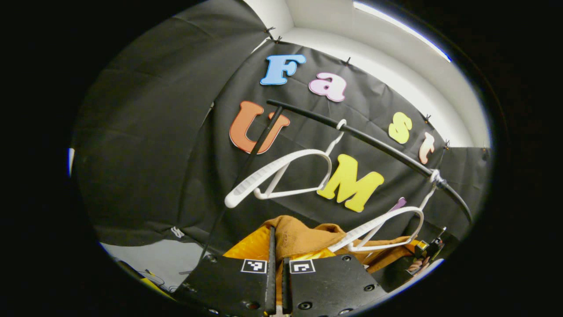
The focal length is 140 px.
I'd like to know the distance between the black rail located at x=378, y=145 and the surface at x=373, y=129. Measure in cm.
59.1 cm
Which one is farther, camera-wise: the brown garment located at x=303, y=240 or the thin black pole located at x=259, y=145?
the thin black pole
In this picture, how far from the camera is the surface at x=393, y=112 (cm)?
63.1 cm
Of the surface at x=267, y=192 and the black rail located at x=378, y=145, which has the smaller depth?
the surface at x=267, y=192
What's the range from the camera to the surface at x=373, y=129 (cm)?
67.2 cm
